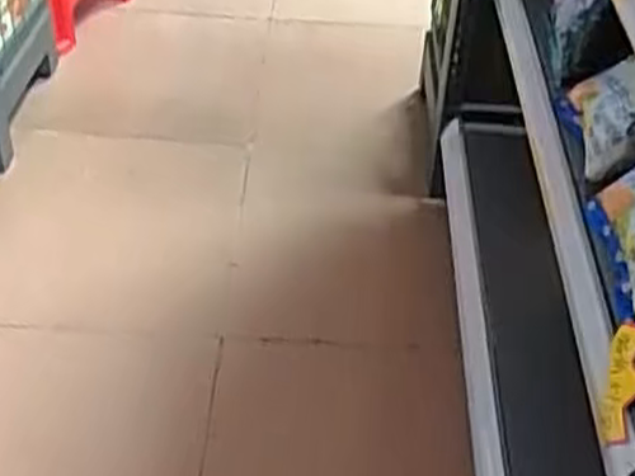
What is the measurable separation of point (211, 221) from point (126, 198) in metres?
0.174

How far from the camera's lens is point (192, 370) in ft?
4.510

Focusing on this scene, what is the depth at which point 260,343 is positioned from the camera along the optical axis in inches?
54.27

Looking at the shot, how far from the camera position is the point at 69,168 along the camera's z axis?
68.96 inches

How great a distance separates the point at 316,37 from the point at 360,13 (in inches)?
7.66

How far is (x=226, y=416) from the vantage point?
54.03 inches

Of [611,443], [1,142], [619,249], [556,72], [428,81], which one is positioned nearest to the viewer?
[611,443]

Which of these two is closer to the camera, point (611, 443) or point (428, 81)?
point (611, 443)

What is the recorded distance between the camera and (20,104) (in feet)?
6.039

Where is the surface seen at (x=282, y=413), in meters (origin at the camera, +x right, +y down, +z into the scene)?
(-0.050, 0.252, 1.368)

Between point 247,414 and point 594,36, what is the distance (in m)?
0.712

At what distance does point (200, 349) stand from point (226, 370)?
4.8cm

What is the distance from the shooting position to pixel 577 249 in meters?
1.188

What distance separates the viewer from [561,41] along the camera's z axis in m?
1.090

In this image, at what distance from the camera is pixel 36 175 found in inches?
69.07

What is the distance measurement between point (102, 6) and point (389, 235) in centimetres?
93.2

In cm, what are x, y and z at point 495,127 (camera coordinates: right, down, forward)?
(29.8, -18.4, 159.7)

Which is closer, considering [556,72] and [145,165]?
[556,72]

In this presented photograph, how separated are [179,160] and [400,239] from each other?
434mm

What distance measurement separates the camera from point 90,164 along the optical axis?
5.708 ft

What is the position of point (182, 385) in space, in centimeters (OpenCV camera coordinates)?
(-19.5, 21.2, 137.4)

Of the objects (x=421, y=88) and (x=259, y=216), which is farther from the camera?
(x=421, y=88)

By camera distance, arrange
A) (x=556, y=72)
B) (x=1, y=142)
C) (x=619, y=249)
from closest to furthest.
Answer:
1. (x=619, y=249)
2. (x=556, y=72)
3. (x=1, y=142)
